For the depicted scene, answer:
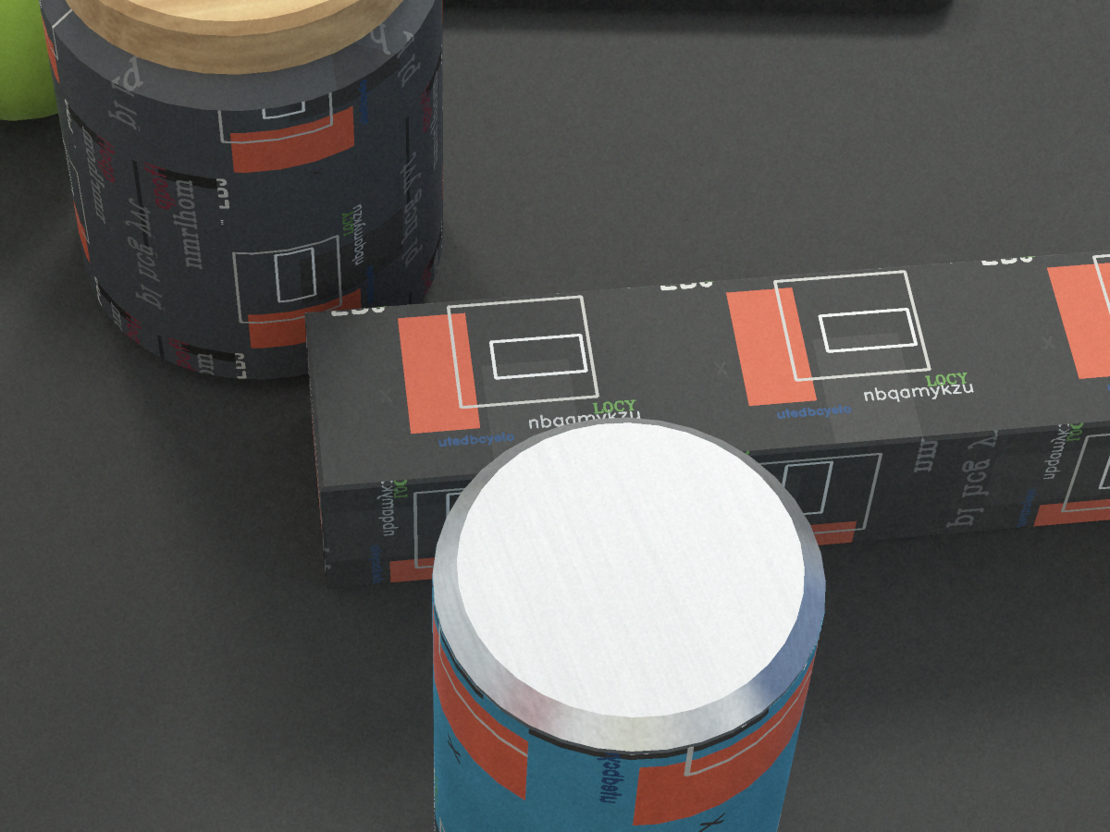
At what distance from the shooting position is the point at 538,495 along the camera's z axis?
46.1 centimetres

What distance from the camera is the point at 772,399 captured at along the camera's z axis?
0.58m

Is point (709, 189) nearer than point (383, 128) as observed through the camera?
No

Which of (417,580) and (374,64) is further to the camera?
(417,580)

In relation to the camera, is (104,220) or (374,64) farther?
(104,220)

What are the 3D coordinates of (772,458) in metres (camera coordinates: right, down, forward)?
(0.046, 0.009, 0.571)

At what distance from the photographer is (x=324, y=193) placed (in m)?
0.57

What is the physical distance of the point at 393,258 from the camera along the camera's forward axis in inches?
23.80

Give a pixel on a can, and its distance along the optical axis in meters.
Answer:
[621,636], 0.445 meters

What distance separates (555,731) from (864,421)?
159 mm

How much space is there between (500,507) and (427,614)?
134 mm

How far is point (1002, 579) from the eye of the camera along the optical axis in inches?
23.59

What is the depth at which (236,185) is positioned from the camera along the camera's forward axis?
562mm

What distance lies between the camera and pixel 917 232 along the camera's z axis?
656mm

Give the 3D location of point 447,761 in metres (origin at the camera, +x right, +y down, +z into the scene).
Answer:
(-0.019, 0.061, 0.482)

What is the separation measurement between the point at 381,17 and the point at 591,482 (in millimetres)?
131

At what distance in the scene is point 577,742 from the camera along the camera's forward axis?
0.44m

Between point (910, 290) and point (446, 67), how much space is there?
0.15m
